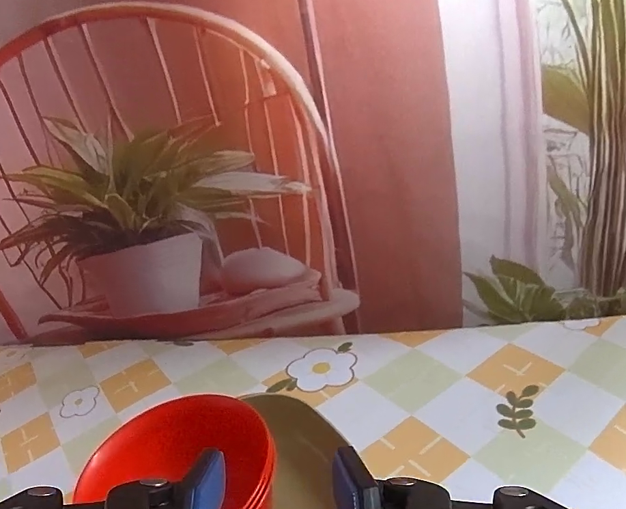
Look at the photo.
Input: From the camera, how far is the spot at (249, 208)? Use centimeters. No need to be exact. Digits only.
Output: 49
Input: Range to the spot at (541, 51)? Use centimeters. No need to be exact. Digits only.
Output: 41
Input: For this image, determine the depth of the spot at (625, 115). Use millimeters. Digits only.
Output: 428
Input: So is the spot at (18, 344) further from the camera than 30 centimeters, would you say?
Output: Yep
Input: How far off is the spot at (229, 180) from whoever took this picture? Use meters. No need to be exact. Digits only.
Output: 0.48
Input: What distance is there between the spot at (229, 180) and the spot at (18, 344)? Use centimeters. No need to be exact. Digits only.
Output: 36
